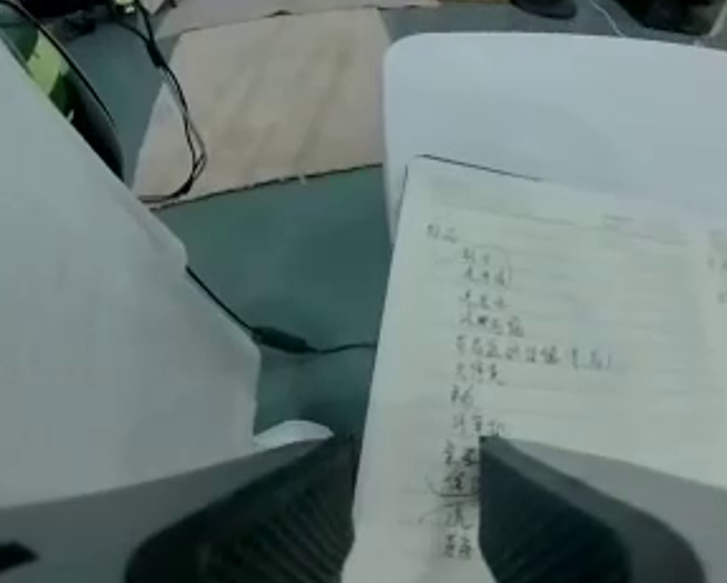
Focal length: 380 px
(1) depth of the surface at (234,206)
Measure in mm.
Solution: Around 1173 mm.
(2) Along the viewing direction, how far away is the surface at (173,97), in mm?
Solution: 1417 mm or so.
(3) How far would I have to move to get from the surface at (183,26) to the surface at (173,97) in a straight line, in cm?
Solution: ~67.9 cm
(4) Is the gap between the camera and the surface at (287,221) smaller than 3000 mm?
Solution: yes
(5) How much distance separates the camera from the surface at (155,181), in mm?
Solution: I'd say 1235 mm.
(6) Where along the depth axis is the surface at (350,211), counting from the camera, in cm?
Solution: That's 113.4 cm.
